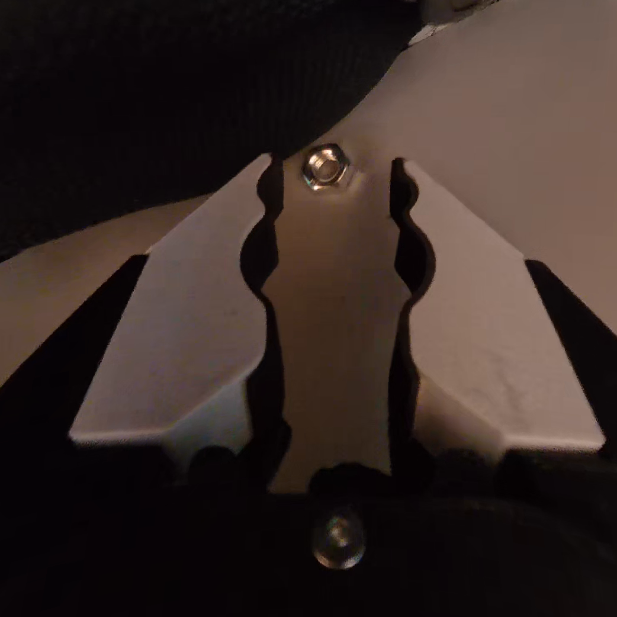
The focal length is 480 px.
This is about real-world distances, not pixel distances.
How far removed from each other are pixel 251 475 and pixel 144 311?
10.5 cm

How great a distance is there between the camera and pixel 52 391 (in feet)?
0.24

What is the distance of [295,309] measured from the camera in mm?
174

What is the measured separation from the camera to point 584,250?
14.0cm

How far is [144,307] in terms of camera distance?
0.281 feet

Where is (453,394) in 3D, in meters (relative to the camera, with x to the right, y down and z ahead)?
(0.021, 0.011, 0.071)

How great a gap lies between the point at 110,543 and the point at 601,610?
0.05 m

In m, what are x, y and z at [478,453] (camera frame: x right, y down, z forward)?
(0.023, 0.019, 0.069)

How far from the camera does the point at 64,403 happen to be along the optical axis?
0.239ft

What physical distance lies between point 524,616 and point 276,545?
24 millimetres

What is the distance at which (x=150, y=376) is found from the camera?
0.07 m

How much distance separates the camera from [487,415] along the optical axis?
0.225ft

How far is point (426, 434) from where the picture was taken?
0.08m

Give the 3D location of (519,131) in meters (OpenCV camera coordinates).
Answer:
(0.071, -0.059, 0.147)

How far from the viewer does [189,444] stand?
0.07m
